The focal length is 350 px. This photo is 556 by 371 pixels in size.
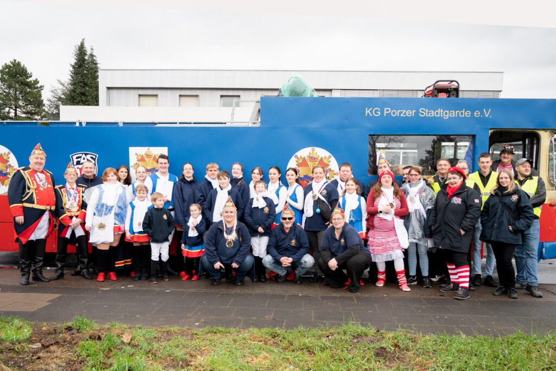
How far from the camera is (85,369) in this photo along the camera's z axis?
280 centimetres

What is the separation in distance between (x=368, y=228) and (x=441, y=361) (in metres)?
2.63

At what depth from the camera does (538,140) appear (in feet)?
19.1

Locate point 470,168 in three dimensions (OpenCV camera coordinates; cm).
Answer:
(322, -28, 591)

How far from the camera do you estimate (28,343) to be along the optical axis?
3281mm

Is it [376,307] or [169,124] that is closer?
[376,307]

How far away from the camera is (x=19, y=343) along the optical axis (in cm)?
325

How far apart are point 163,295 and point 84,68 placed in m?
45.7

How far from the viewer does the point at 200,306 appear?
14.5 feet

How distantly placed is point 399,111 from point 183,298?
449 centimetres

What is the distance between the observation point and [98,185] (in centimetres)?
572

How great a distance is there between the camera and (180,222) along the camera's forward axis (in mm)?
5758

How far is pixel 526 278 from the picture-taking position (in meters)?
5.16

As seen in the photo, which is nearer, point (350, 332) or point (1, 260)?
point (350, 332)

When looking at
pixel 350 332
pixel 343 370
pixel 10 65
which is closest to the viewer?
pixel 343 370

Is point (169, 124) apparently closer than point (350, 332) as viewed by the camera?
No

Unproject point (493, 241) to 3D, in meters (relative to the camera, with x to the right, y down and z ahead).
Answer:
(3.02, 0.78, 4.94)

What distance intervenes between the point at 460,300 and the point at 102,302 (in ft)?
15.6

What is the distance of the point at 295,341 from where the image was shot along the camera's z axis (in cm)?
332

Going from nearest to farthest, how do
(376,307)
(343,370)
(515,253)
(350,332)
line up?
(343,370)
(350,332)
(376,307)
(515,253)

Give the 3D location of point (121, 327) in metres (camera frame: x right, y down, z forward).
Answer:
(-1.63, 1.48, 3.68)

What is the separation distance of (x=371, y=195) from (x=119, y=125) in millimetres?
4940

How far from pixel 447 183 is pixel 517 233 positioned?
110 cm
